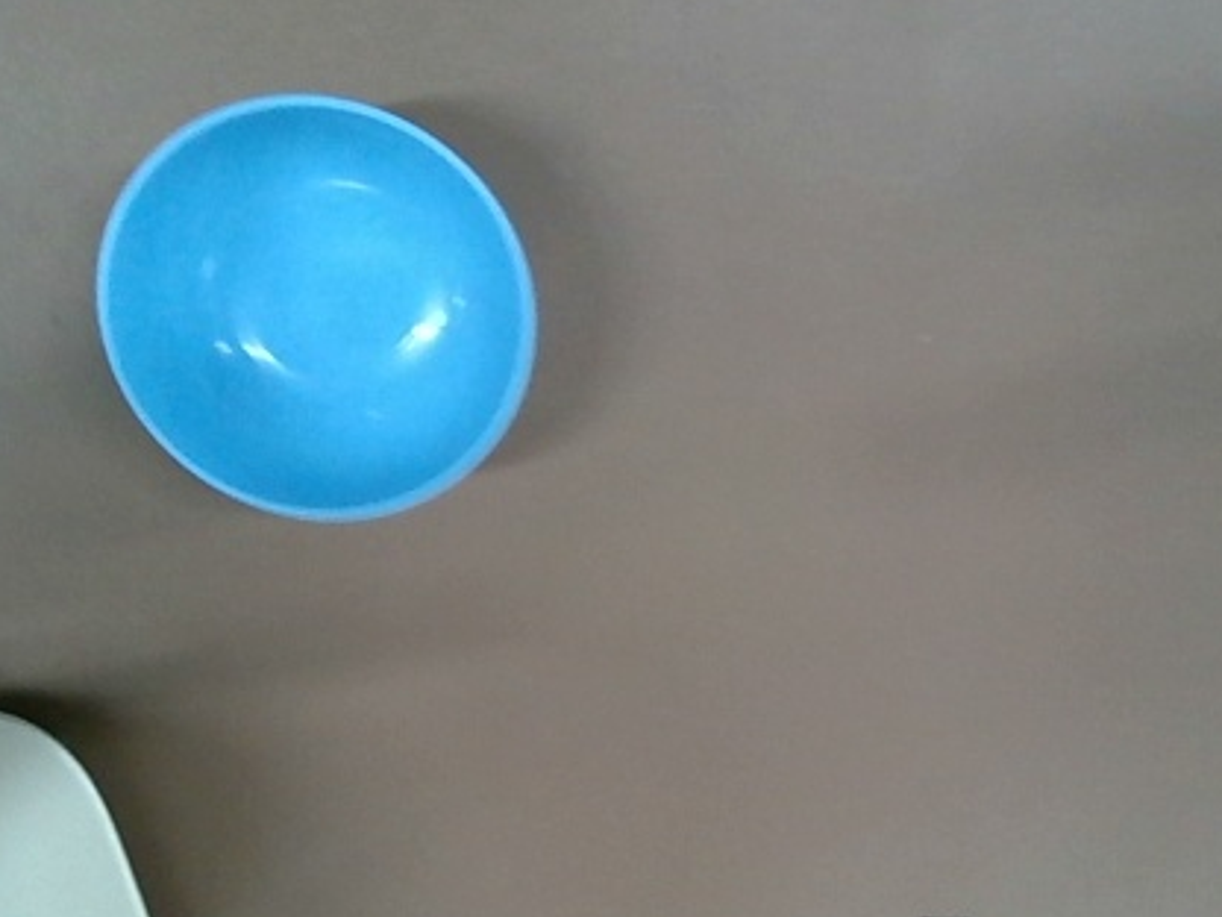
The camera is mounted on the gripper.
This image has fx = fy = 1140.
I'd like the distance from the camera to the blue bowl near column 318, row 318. Around 15.9 in.
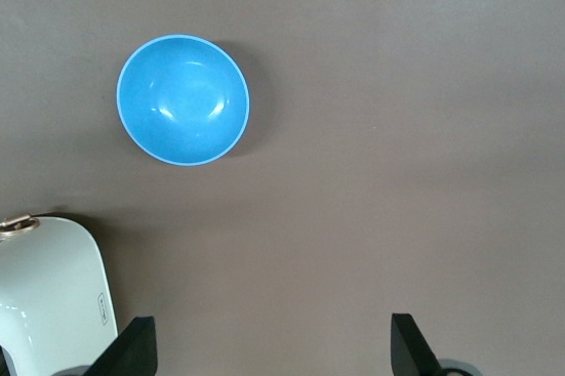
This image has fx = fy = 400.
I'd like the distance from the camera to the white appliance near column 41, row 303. Around 14.8 in.
